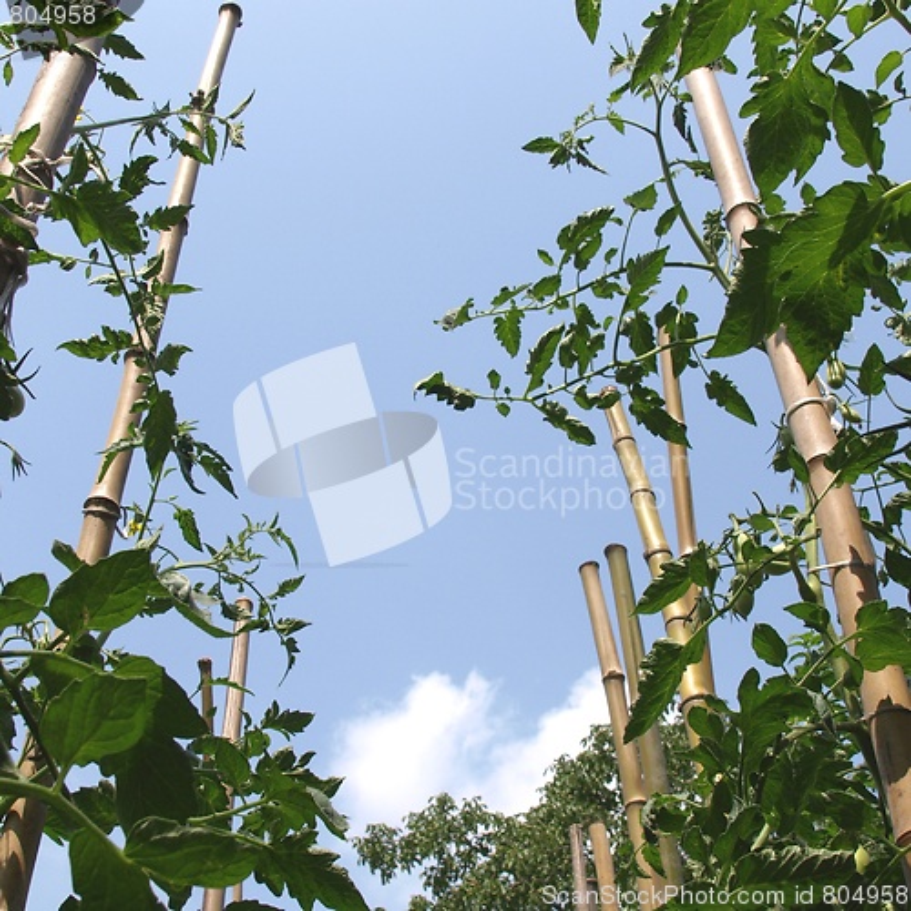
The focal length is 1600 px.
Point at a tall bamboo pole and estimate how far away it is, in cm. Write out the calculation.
Pixel: (620, 726)
Endpoints: (591, 562), (653, 904)
Size in pixels = √((653 − 591)² + (904 − 562)²) = 348 px
True size ≈ 46.2 cm
Depth = focal length × true size ÷ size in pixels = 1600 × 46.2 ÷ 348 = 212.4 cm
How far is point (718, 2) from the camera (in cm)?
105.0
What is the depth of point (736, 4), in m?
1.05
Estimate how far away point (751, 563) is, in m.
1.22
